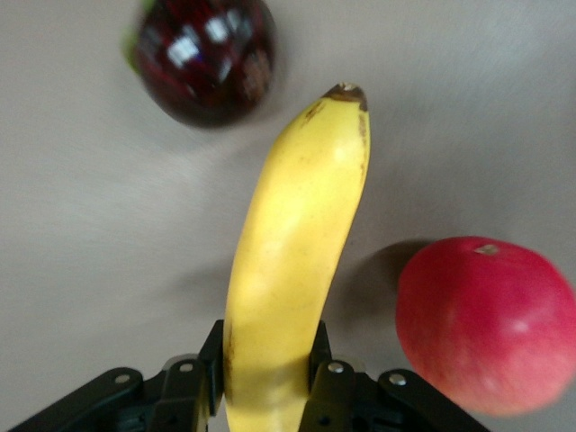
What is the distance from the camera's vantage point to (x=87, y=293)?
0.193 meters

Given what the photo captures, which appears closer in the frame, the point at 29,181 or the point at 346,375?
the point at 346,375

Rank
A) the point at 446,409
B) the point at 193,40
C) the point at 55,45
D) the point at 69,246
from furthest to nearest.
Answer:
the point at 69,246, the point at 55,45, the point at 193,40, the point at 446,409

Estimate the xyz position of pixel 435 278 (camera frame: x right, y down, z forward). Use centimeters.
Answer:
(6.0, 2.4, 14.4)

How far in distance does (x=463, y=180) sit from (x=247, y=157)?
113mm

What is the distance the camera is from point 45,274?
7.47 inches

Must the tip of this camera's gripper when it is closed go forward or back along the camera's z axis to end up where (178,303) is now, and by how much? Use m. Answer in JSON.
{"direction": "forward", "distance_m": 0.030}

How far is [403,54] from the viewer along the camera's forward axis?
17.0 cm

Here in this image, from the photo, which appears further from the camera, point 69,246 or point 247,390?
point 69,246

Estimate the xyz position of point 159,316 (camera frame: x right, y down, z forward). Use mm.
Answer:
(-74, 54, 196)

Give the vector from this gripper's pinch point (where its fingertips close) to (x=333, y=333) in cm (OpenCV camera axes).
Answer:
(3.5, 0.3, 3.5)

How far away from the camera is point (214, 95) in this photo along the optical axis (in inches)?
5.19

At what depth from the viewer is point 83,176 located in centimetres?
17.9

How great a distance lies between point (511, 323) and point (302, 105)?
130mm

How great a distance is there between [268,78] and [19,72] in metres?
0.126

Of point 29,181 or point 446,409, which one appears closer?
point 446,409

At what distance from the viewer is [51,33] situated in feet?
0.540

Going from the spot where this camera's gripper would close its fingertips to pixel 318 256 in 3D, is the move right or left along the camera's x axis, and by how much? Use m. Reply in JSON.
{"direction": "right", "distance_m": 0.019}

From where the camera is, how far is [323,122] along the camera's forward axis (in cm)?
11.0

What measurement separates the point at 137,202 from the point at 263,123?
78 mm

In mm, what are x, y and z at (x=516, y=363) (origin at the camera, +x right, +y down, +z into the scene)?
(82, 52, 126)

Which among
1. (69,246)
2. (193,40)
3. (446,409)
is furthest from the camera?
(69,246)

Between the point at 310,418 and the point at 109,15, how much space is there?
0.619ft

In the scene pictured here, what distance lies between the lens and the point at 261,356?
120 mm

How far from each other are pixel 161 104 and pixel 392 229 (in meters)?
0.127

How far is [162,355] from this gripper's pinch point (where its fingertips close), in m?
0.076

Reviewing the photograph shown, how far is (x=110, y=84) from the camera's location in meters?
0.170
